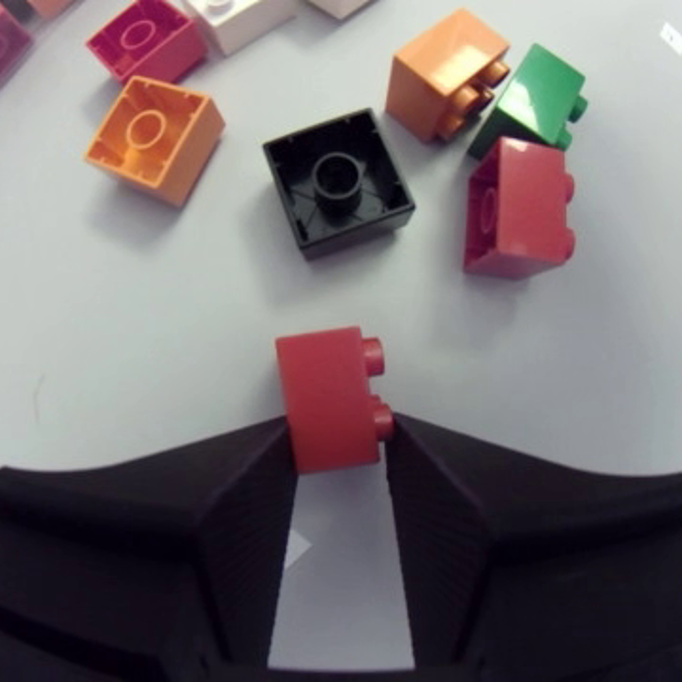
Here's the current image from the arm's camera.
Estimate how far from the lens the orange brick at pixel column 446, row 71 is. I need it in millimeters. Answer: 100
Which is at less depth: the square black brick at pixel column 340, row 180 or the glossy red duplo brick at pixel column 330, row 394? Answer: glossy red duplo brick
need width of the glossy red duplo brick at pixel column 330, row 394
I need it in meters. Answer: 0.02
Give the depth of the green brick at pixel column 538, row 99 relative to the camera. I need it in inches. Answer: 4
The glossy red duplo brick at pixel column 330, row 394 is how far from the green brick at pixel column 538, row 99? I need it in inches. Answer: 4
